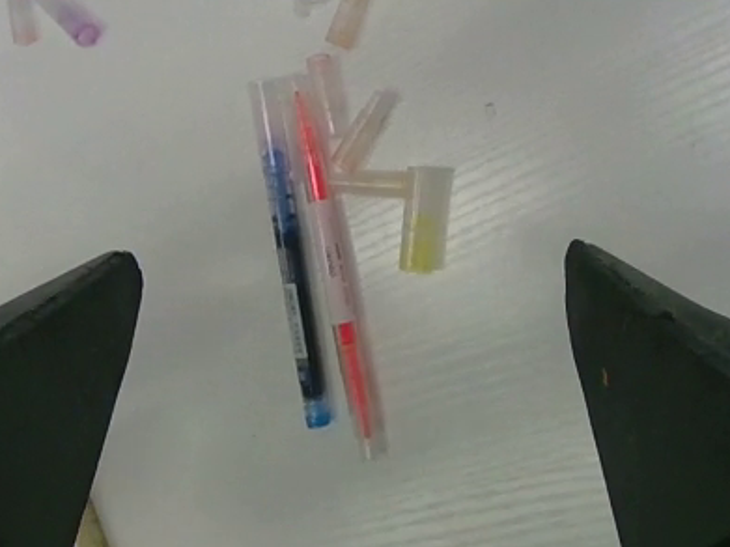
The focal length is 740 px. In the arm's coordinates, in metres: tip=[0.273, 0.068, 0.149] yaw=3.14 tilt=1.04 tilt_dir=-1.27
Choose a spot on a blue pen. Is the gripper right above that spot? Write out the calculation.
Blue pen: at (273, 92)
Where the gripper would land: (521, 252)
Error right in the picture ≈ -0.100 m
Error up in the picture ≈ 0.067 m
Picture right, in the arm's axes = (cos(yaw), sin(yaw)) = (cos(3.14), sin(3.14)) = (-1.000, 0.002)
Picture up, in the arm's axes = (-sin(yaw), cos(yaw)) = (-0.002, -1.000)
Move = error right × picture right + error up × picture up = -0.100 × (-1.000, 0.002) + 0.067 × (-0.002, -1.000) = (0.100, -0.067) m
Target = tip + move = (0.273, 0.068) + (0.100, -0.067) = (0.373, 0.001) m
Distance to move = √(0.100² + (-0.067)²) = 0.120 m
Lined up (within 0.02 m)? 0.120 ≥ 0.02, so no
